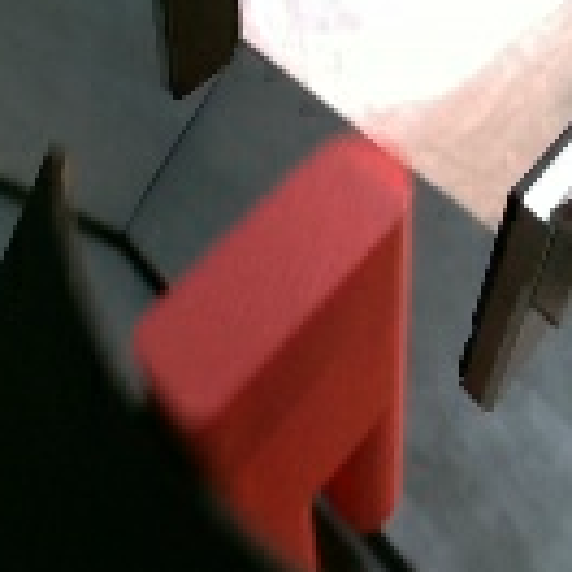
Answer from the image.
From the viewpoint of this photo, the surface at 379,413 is 0.173 m away.
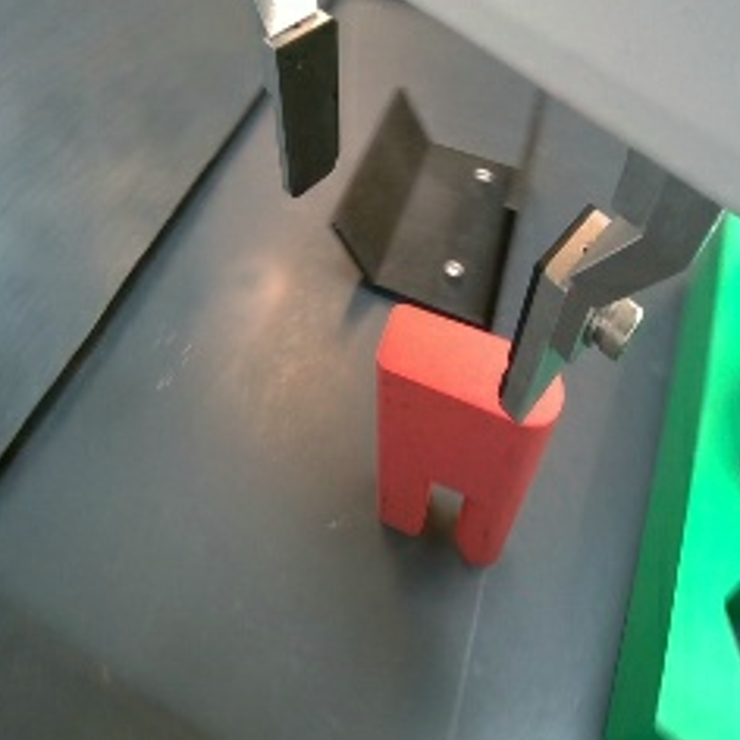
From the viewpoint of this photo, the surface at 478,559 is 0.235 m away.
